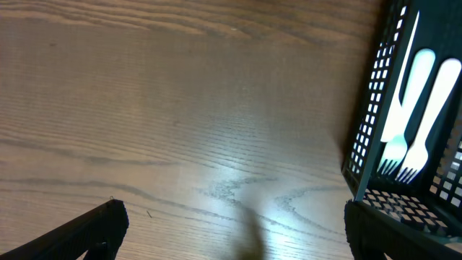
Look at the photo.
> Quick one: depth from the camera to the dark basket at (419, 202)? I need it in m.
Maybe 0.286 m.
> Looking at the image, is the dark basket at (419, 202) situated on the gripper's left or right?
Hmm, right.
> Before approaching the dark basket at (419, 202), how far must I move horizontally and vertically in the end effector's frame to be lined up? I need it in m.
You'd move 0.232 m to the right and 0.134 m down.
